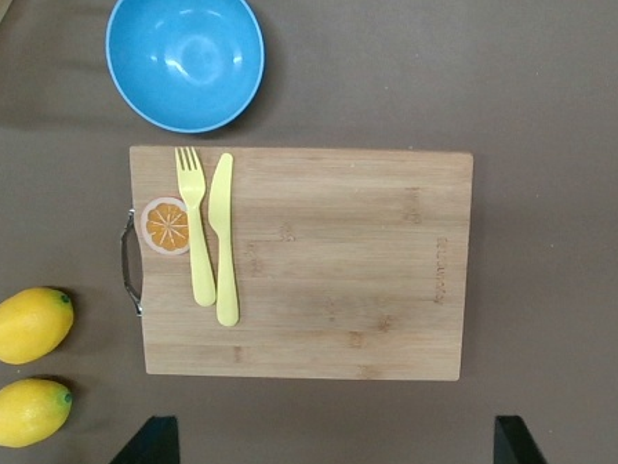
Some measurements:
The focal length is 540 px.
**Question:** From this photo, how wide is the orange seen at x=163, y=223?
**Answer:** To fit around the orange seen at x=163, y=223, the fingers should spread 1.8 inches.

